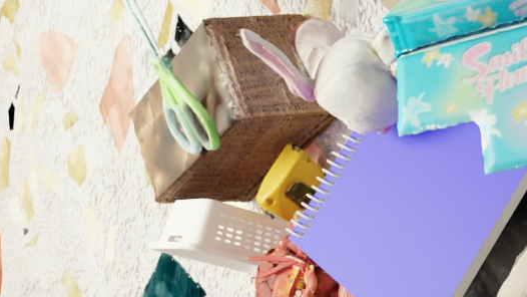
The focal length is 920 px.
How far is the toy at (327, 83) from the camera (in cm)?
70.6
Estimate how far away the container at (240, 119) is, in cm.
88.4
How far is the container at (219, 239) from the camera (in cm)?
88.3
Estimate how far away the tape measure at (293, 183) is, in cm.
85.1
